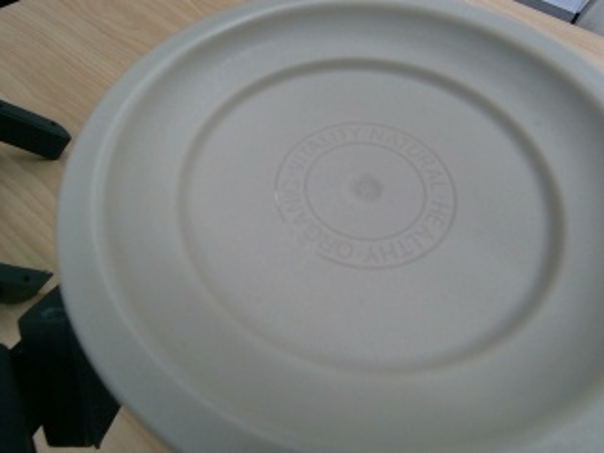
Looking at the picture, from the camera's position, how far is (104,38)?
32.5 centimetres

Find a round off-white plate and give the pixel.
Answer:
(374, 227)

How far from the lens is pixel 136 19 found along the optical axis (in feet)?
1.114

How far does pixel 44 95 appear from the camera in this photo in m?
0.286

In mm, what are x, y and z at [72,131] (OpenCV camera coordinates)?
(-151, -63, 268)

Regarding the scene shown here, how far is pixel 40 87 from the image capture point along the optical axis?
0.291 m

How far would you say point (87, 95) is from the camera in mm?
287

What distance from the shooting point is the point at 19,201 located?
236 mm

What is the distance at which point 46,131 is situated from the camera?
0.237 meters

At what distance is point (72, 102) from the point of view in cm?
28.3

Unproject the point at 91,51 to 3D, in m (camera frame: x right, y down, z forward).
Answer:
(-0.163, -0.135, 0.315)
